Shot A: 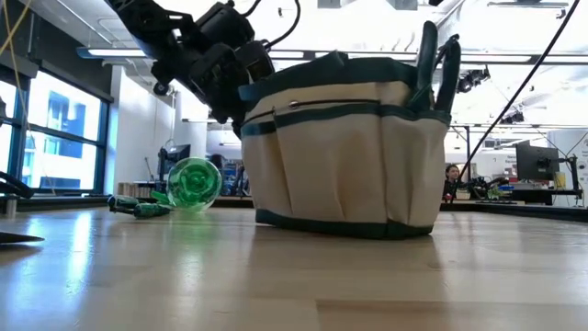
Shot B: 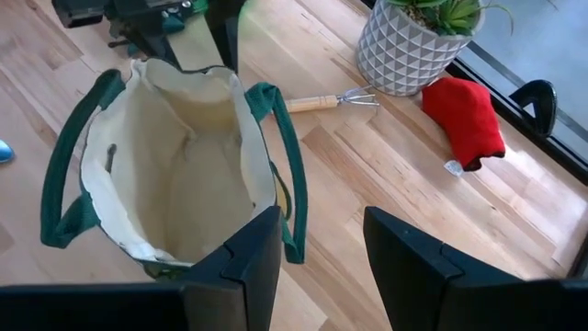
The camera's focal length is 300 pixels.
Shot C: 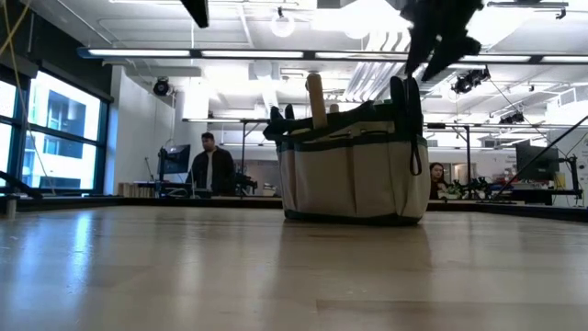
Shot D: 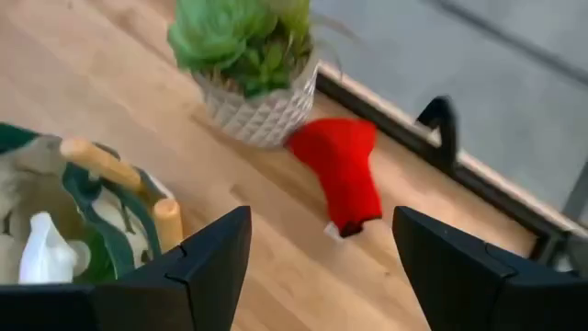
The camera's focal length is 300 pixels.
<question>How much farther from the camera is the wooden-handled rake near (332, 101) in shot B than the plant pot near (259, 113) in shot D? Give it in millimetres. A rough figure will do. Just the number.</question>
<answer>128</answer>
